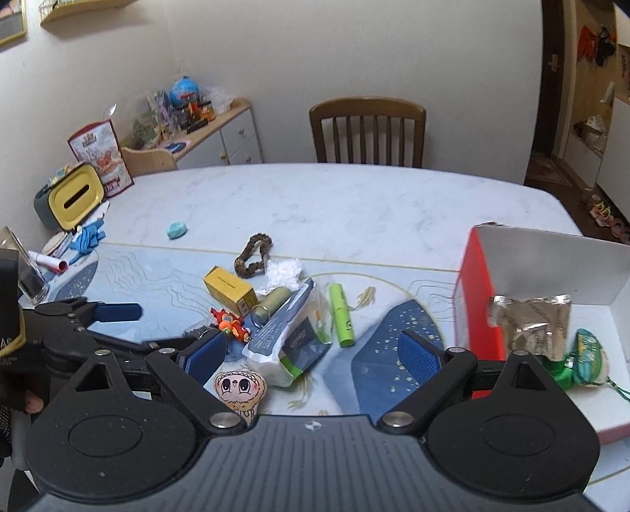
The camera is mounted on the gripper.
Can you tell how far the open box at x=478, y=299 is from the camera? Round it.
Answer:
22cm
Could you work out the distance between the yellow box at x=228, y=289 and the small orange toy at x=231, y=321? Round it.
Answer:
4cm
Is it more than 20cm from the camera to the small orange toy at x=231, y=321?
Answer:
yep
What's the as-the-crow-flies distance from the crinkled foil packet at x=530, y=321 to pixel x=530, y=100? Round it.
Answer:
118cm
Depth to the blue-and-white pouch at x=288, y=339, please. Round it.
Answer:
27cm
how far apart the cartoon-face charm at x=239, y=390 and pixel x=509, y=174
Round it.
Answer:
141cm
